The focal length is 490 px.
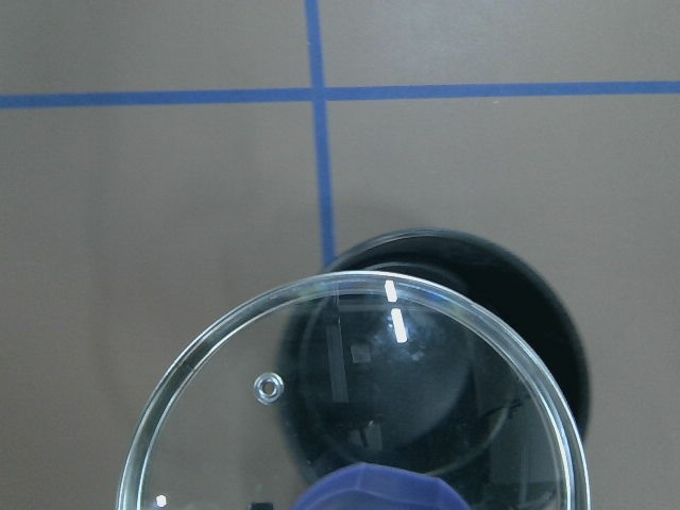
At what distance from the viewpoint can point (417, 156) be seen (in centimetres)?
38.0

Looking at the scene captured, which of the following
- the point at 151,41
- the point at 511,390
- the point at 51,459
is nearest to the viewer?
the point at 511,390

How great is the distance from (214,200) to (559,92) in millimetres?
283

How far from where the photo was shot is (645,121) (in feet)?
1.278

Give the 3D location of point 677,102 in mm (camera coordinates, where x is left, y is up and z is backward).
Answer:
(-270, 124, -392)

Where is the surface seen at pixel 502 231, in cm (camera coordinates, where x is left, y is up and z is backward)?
(-12.4, 2.0, -37.7)

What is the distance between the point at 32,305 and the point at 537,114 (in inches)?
16.07

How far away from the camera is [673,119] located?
391 mm

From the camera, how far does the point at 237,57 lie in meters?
0.383

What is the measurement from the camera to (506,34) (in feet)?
1.288

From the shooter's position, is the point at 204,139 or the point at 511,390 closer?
the point at 511,390

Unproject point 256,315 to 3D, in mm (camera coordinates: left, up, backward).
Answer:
(40, -27, -234)

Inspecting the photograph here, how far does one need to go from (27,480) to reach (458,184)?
0.380m

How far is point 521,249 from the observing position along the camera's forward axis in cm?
37.6

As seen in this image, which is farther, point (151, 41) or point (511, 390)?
point (151, 41)

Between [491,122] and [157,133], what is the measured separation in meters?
0.257

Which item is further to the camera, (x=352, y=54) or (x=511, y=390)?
(x=352, y=54)

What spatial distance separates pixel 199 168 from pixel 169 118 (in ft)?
0.149

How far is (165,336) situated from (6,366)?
0.115 m

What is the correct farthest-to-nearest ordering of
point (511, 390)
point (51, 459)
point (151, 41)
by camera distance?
point (151, 41)
point (51, 459)
point (511, 390)

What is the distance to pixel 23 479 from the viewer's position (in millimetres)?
347

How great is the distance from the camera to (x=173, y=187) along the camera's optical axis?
0.371 meters

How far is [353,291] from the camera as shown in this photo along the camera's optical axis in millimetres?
240
